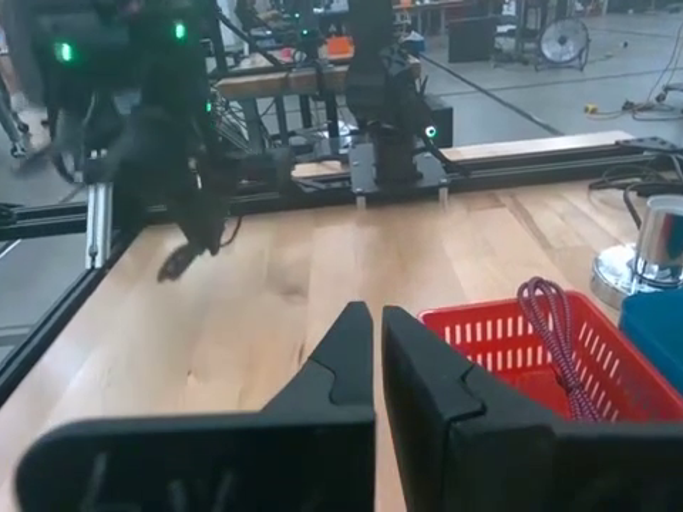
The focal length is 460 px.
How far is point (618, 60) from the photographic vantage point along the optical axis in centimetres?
466.5

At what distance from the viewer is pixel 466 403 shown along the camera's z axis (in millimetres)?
63

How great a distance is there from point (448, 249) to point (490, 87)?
4389 mm

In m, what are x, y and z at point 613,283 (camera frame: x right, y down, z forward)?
(0.226, 0.023, 0.378)

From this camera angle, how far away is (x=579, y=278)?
419 millimetres

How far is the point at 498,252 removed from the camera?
471 mm

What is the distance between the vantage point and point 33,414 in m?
0.341

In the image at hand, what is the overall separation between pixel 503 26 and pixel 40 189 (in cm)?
460.4

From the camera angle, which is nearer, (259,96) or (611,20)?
(259,96)

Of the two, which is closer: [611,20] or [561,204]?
[561,204]

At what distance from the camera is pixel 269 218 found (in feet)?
1.987

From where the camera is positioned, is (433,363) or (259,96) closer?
(433,363)

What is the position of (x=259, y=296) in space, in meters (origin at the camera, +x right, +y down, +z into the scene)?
(-0.079, 0.039, 0.448)

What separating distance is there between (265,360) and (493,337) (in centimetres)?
17.4

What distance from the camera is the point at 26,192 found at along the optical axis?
3228 millimetres

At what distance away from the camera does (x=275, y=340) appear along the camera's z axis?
386 mm

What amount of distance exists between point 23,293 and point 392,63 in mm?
2361

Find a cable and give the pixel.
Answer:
(549, 330)
